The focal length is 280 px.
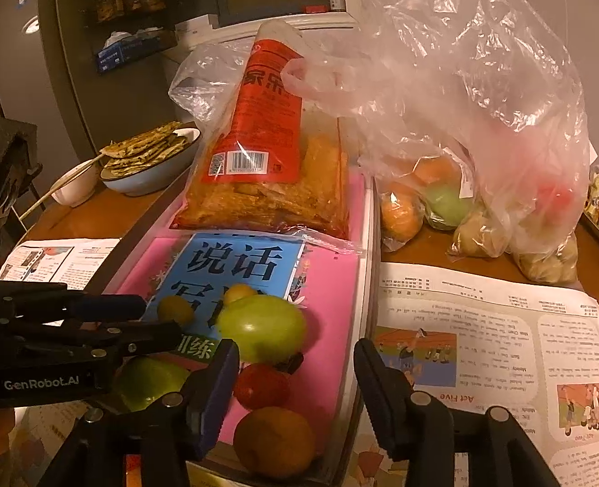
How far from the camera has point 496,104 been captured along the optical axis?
0.130 m

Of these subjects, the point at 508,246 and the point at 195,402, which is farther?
the point at 508,246

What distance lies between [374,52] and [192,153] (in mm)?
300

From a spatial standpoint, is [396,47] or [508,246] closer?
[396,47]

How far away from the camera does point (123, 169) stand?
1.269 ft

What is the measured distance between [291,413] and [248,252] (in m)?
0.152

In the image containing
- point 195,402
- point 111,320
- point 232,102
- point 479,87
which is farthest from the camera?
point 232,102

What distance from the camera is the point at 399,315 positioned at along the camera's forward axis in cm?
18.8

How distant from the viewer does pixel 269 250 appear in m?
0.239

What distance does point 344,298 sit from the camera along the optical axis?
19.4 cm

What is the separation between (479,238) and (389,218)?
85mm

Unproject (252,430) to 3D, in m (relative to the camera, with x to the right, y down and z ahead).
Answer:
(-0.021, 0.079, 0.099)

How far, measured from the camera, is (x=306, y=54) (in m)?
0.253

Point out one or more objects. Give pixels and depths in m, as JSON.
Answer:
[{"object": "tomato", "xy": [261, 387], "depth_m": 0.126}, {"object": "orange", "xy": [274, 441], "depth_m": 0.094}]

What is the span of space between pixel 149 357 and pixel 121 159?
0.383 meters

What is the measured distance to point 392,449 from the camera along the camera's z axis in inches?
2.28

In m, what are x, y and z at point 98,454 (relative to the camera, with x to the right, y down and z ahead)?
(-0.052, 0.051, 0.041)

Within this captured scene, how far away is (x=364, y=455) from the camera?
0.389 ft
